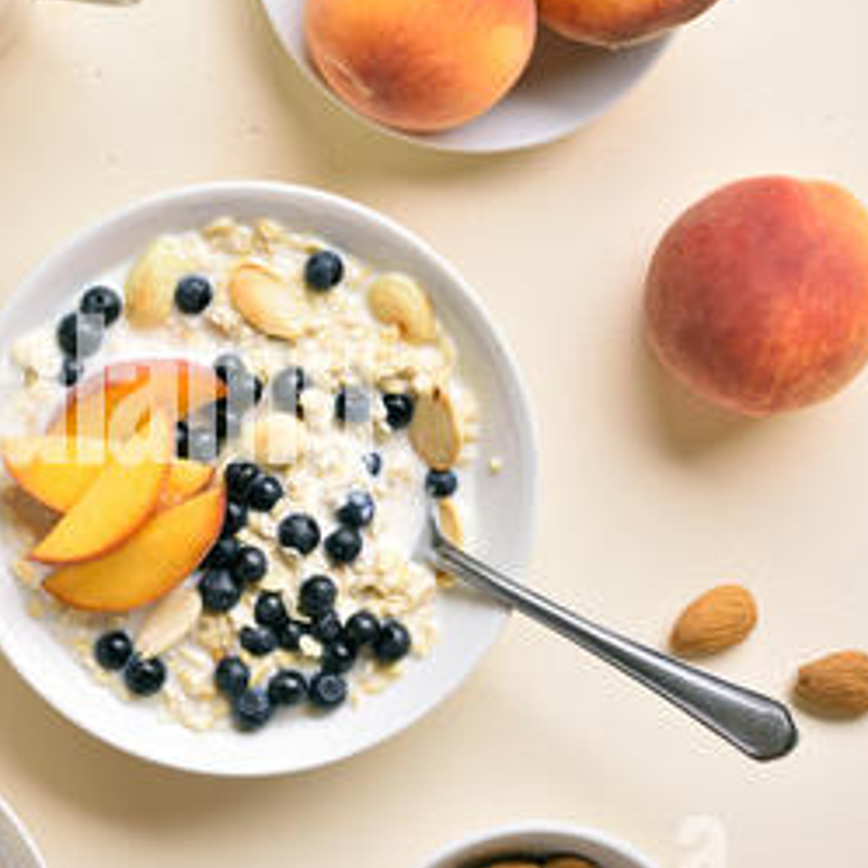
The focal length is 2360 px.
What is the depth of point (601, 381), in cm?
71.5
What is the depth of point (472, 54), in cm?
65.2
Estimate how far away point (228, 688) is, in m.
0.687
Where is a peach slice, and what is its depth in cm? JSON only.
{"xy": [144, 559], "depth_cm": 67.7}
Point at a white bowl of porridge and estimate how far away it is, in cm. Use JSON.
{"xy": [242, 475], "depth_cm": 68.7}
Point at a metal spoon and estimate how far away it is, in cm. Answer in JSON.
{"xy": [639, 660], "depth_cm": 66.3}
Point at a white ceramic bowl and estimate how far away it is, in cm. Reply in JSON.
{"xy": [479, 489], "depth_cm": 70.0}
